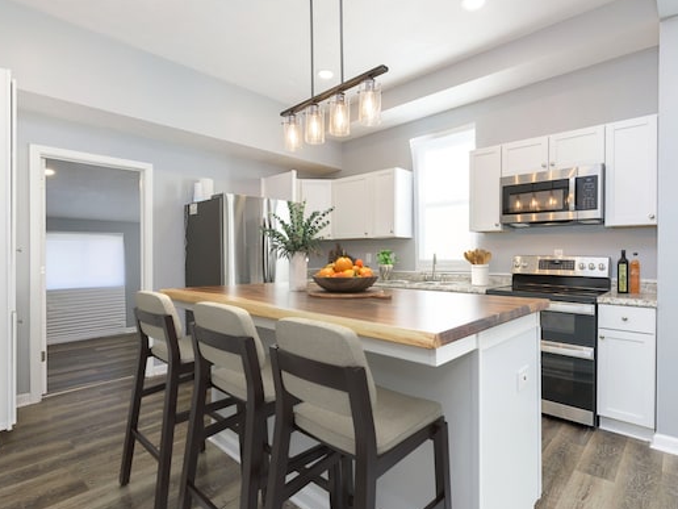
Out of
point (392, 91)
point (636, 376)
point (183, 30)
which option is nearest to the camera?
point (636, 376)

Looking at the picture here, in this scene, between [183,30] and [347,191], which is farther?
[347,191]

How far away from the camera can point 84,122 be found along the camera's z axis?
3.54 m

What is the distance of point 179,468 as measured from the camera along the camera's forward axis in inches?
88.8

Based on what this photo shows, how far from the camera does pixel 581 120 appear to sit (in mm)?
3131

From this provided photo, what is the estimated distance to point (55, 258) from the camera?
251 inches

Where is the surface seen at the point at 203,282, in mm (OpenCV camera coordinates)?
(-1338, 271, 3933)

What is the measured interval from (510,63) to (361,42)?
1.23m

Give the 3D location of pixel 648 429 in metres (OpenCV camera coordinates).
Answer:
(1.96, 1.11, 2.34)

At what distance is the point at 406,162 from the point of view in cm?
449

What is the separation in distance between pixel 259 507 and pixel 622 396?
7.55 feet

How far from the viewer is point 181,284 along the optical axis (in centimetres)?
422

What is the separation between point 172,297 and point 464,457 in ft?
5.65

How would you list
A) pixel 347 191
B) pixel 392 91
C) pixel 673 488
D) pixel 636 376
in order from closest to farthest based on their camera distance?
1. pixel 673 488
2. pixel 636 376
3. pixel 392 91
4. pixel 347 191

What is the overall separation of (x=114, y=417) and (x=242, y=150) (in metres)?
2.75

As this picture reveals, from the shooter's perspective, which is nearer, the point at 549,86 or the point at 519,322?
the point at 519,322

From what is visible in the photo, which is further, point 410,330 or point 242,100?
point 242,100

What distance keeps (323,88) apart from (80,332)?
5176 mm

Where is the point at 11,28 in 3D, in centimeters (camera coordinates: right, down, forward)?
(-227, -158, 282)

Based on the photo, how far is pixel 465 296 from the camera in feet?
6.00

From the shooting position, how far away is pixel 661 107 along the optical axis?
2.27 metres

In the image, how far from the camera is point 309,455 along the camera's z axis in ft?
4.37

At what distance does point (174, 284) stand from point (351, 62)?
2831mm
